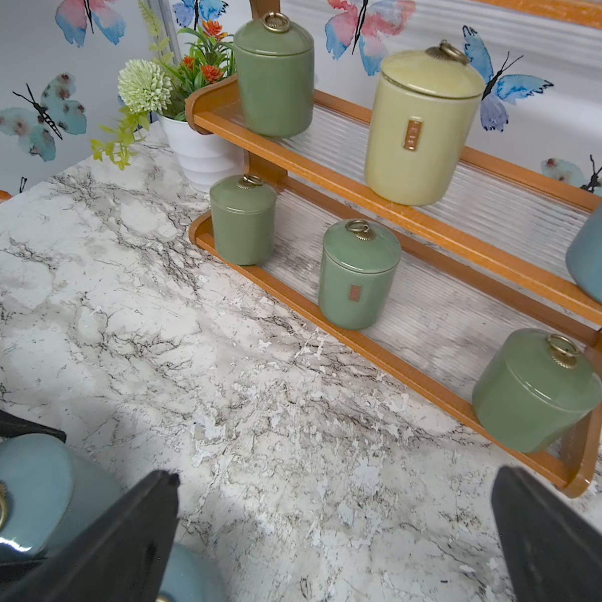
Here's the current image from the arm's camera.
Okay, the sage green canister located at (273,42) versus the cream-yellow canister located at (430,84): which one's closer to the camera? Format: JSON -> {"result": "cream-yellow canister"}
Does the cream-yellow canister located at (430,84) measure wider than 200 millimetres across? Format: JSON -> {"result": false}
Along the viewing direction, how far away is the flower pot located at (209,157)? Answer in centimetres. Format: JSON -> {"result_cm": 46.9}
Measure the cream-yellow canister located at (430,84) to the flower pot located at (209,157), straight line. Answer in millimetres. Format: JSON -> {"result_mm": 337}
